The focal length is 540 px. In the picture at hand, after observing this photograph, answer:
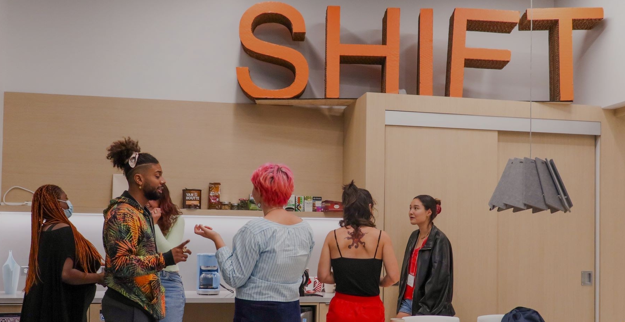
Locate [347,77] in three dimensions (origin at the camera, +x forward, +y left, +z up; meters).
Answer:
(5.21, -0.34, 0.80)

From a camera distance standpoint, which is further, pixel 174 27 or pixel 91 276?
pixel 174 27

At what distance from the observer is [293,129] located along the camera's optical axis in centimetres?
501

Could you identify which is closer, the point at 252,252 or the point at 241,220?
the point at 252,252

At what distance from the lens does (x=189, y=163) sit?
15.9 ft

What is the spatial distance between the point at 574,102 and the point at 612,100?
2.10ft

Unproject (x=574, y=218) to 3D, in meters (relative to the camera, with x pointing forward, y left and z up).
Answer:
(4.80, -2.32, -0.51)

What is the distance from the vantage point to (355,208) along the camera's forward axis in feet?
10.8

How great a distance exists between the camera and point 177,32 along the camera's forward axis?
196 inches

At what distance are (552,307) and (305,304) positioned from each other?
7.10 feet

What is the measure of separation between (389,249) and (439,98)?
5.97 ft

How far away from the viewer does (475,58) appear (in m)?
4.91

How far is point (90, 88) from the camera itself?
15.7ft

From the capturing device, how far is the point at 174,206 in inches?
140

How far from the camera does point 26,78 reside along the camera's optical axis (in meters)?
4.70

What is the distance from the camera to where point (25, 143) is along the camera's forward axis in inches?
181

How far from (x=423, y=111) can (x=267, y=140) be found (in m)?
1.42

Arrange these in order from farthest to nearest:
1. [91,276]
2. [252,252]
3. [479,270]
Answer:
[479,270] → [91,276] → [252,252]

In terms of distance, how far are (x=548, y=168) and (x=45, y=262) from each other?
2796 mm

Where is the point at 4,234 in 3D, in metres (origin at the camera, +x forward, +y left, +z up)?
(4.57, 2.60, -0.62)

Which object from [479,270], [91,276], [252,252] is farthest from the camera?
[479,270]

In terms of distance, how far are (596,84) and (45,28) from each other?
499 centimetres

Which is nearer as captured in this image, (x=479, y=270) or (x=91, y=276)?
(x=91, y=276)
